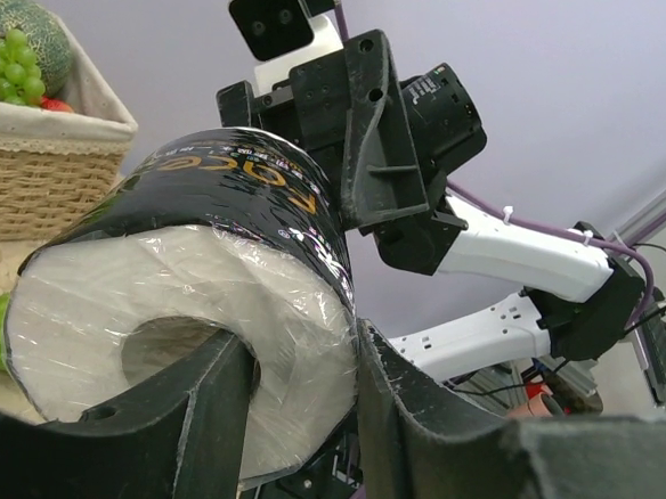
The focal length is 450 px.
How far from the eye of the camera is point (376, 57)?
23.0cm

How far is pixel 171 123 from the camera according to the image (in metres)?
0.735

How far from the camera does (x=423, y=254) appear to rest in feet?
1.201

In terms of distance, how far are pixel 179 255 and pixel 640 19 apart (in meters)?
0.725

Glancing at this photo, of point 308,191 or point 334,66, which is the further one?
point 334,66

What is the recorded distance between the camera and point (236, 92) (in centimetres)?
25.9

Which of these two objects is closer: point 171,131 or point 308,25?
point 308,25

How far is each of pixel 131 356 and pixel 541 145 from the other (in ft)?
2.282

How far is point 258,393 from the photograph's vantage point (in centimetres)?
12.8

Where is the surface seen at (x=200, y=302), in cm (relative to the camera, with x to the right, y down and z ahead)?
(-3.4, 1.4, 11.5)

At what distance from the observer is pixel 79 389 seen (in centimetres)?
12.4

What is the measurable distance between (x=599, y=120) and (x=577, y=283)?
345mm

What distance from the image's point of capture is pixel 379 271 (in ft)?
2.701

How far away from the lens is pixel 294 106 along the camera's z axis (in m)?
0.263

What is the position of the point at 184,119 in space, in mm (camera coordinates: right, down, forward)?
(-246, -216, 730)

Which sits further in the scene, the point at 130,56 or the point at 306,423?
the point at 130,56

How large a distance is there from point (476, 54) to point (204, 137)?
1.891 ft

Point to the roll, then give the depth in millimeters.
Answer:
[185,305], 115 millimeters
